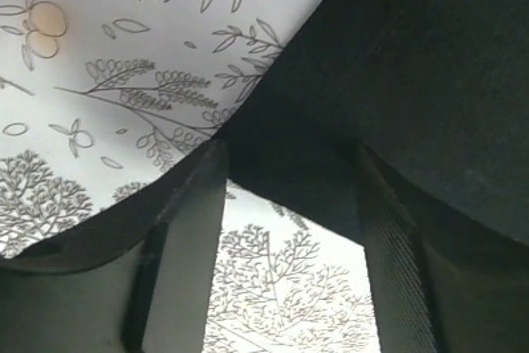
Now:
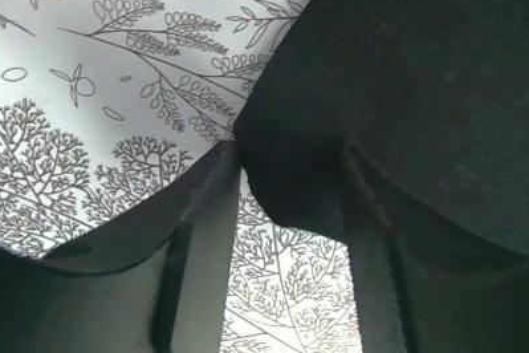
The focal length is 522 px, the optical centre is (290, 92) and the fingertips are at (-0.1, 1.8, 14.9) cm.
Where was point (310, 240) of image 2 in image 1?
[304, 271]
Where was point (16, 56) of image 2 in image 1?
[16, 113]
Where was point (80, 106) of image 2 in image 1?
[80, 157]
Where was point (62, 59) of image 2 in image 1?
[61, 114]
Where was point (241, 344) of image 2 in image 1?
out of view
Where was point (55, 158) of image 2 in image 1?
[59, 202]
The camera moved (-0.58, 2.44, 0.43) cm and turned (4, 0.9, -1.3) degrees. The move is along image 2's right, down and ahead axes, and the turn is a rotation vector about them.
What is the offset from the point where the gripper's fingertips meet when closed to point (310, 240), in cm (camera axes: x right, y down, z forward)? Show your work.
In image 1: (304, 271)
Lens distortion: small
Corrected for the turn = (304, 271) rotated by (-4, -0.9, 1.3) degrees = (291, 313)
Shift in y = 313 − 240 = 73 px
Pixels from centre = 313 − 92 = 221 px
Depth = (focal length × move down − pixels from centre × move ahead) ÷ shift = (522 × 2.44 − 221 × 0.43) ÷ 73 = (1273.68 − 95.03) ÷ 73 = 1178.65 ÷ 73 = 16.1 cm
Right of the camera = (x − centre x) × depth ÷ focal length = (310 − 290) × 16.1 ÷ 522 = 0.6 cm
Down from the camera = (y − centre y) × depth ÷ focal length = (240 − 92) × 16.1 ÷ 522 = 4.6 cm
From the fingertips = (right, down, depth) − fingertips = (0.6, 4.6, 16.1) − (-0.1, 1.8, 14.9) = (0.7, 2.8, 1.2) cm
Between the fingers? no
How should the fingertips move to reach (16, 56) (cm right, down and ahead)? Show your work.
In image 1: (16, 113)
Lens distortion: small
Corrected for the turn = (16, 113) rotated by (-4, -0.9, 1.3) degrees = (3, 144)
Shift in y = 144 − 56 = 88 px
Pixels from centre = 144 − 92 = 52 px
Depth = (focal length × move down − pixels from centre × move ahead) ÷ shift = (522 × 2.44 − 52 × 0.43) ÷ 88 = (1273.68 − 22.36) ÷ 88 = 1251.32 ÷ 88 = 14.2 cm
Right of the camera = (x − centre x) × depth ÷ focal length = (16 − 290) × 14.2 ÷ 522 = -7.5 cm
Down from the camera = (y − centre y) × depth ÷ focal length = (56 − 92) × 14.2 ÷ 522 = -1.0 cm
From the fingertips = (right, down, depth) − fingertips = (-7.5, -1.0, 14.2) − (-0.1, 1.8, 14.9) = (-7.4, -2.8, -0.7) cm
Between the fingers? no
